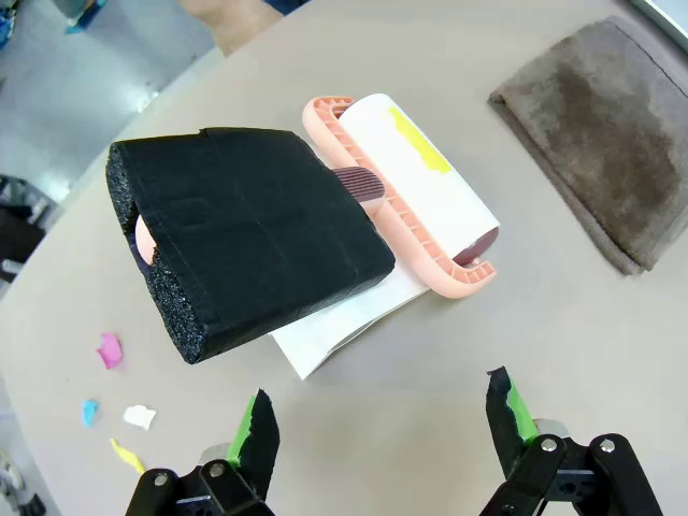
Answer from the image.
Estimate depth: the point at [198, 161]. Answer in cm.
Estimated at 12.2 centimetres.

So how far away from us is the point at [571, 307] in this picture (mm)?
Roughly 220 millimetres from the viewpoint.

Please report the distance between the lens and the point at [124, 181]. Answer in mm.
I'd say 105 millimetres.

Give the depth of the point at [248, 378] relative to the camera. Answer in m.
I'd say 0.249 metres.

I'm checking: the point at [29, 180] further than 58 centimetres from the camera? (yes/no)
Yes.

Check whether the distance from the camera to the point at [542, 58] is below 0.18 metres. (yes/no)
No.

